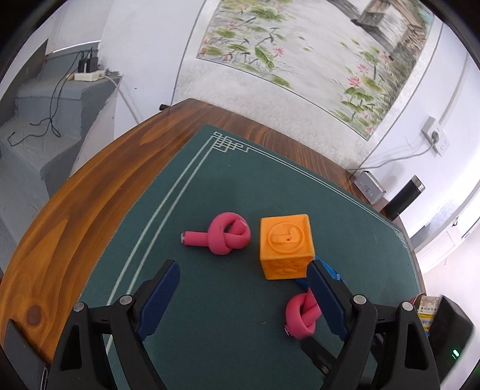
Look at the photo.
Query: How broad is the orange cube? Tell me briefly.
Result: 5.3 cm wide.
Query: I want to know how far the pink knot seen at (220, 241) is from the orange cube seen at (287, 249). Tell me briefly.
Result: Around 6.8 cm.
